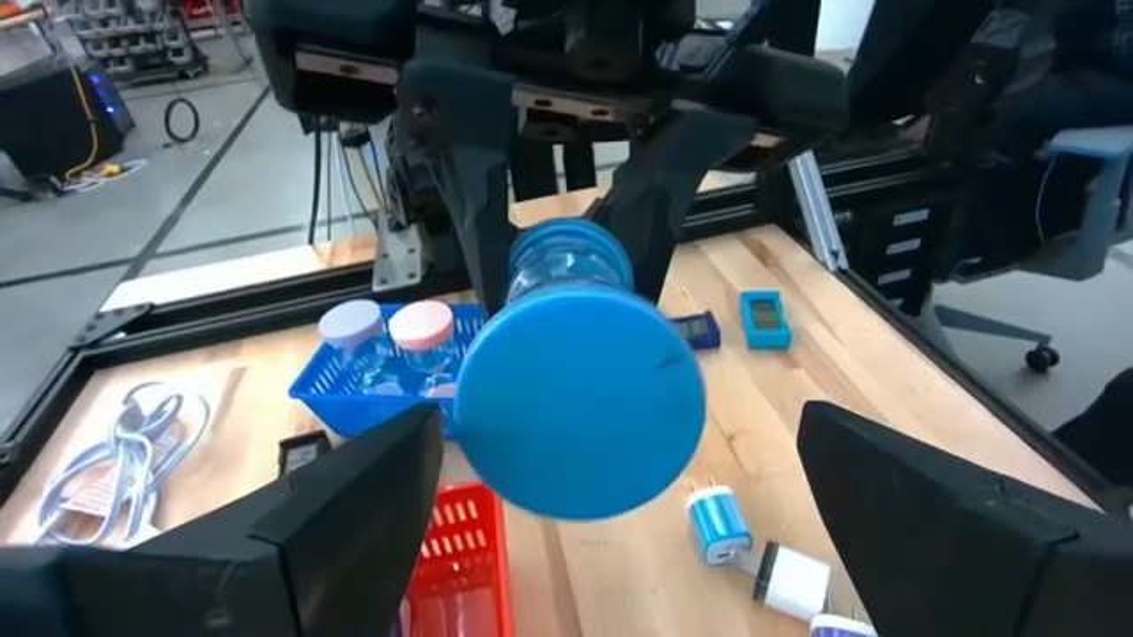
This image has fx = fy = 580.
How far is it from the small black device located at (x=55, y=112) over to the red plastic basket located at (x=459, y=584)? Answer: The segment joining the small black device located at (x=55, y=112) and the red plastic basket located at (x=459, y=584) has a length of 4390 millimeters.
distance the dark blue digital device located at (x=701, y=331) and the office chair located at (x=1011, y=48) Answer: Measured point to point, the dark blue digital device located at (x=701, y=331) and the office chair located at (x=1011, y=48) are 434 millimeters apart.
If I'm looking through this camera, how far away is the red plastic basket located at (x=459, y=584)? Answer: The camera is separated from the red plastic basket located at (x=459, y=584) by 344 millimeters.
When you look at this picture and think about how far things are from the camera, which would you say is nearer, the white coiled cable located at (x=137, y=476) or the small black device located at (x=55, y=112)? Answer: From the camera's viewpoint, the closer of the white coiled cable located at (x=137, y=476) and the small black device located at (x=55, y=112) is the white coiled cable.
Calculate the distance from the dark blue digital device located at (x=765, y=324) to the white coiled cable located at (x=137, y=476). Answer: The real-world distance between the dark blue digital device located at (x=765, y=324) and the white coiled cable located at (x=137, y=476) is approximately 505 millimeters.
